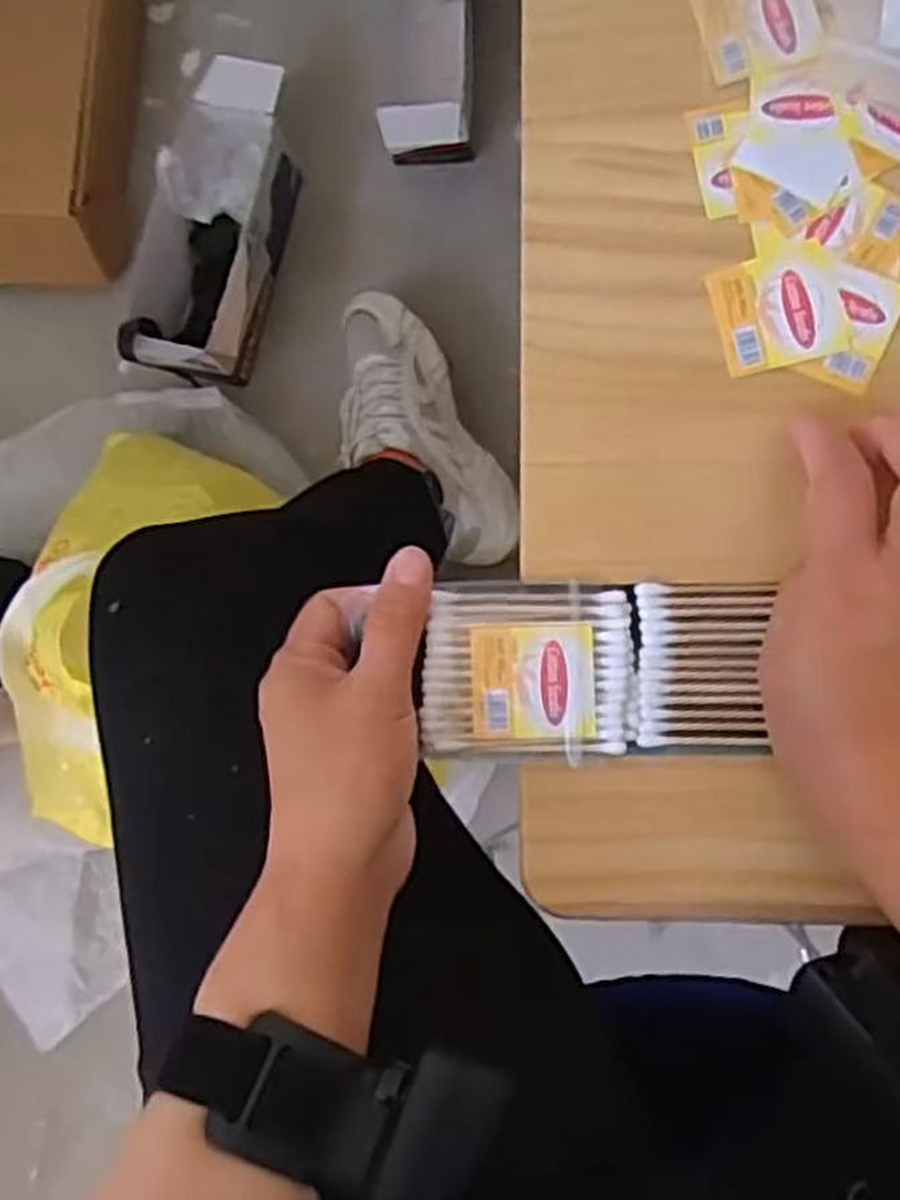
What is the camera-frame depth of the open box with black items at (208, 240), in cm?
87.0
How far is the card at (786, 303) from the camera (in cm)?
35.2
